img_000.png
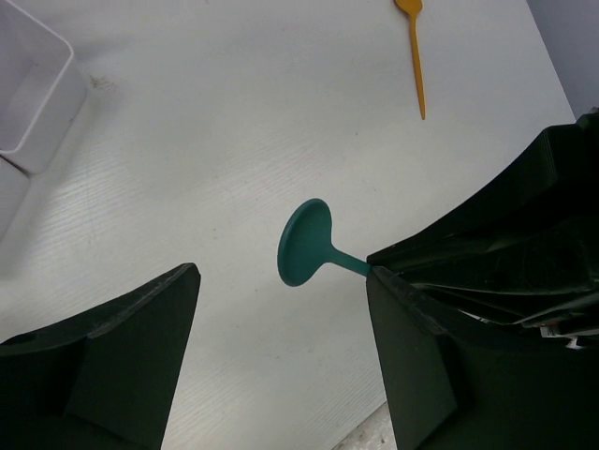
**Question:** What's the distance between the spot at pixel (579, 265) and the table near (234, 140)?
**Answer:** About 32.0 cm

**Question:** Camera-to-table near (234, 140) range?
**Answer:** About 37.5 cm

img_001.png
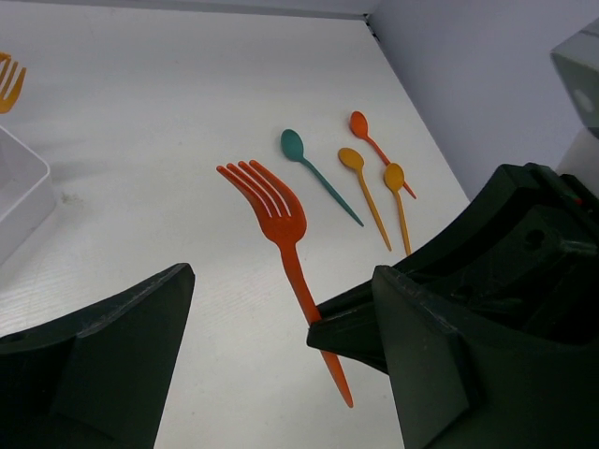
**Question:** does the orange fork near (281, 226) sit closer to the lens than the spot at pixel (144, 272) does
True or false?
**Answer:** True

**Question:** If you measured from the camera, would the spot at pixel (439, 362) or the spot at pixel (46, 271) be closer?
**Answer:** The spot at pixel (439, 362)

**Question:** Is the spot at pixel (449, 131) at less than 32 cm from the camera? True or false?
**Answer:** False

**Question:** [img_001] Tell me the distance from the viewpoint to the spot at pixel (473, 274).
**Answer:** About 13.8 cm

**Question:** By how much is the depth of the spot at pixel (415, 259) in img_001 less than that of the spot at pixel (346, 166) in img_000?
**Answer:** 25.4 cm

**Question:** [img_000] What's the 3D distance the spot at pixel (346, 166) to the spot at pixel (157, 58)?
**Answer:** About 22.4 cm

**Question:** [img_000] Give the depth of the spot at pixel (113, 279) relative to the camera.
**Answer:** About 32.7 cm

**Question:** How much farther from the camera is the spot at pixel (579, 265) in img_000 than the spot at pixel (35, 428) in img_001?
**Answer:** 4.8 cm

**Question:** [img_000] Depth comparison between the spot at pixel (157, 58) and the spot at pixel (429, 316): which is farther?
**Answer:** The spot at pixel (157, 58)

